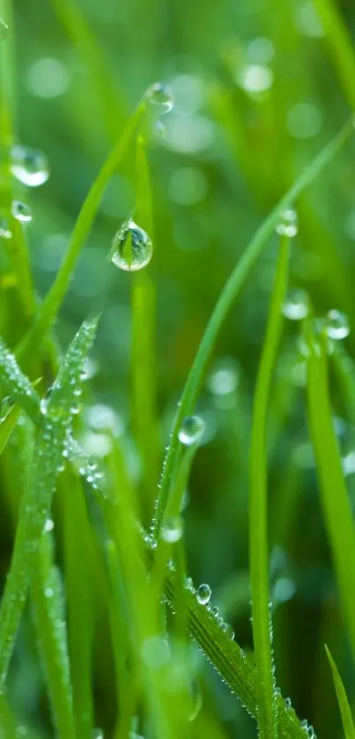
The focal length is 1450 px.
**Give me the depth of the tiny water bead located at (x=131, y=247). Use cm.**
7.7

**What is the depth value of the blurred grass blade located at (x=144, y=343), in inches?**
3.4

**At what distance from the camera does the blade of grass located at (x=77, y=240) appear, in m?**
0.079

